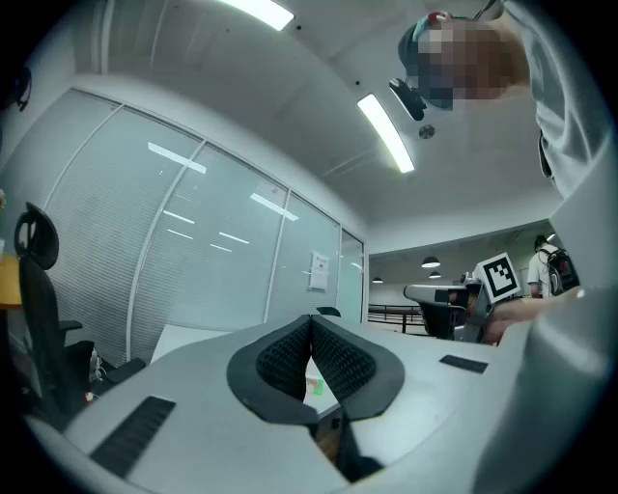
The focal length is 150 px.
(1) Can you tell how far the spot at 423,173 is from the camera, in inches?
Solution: Maybe 98.7 inches.
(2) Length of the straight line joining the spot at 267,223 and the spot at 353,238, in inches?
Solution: Somewhere around 78.2 inches.
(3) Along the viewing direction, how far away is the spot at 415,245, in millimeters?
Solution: 2571 millimeters from the camera.
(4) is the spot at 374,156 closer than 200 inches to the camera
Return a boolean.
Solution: true
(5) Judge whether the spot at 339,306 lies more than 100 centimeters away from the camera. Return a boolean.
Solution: true
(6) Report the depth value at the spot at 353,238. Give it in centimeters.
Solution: It's roughly 300.9 centimeters from the lens.
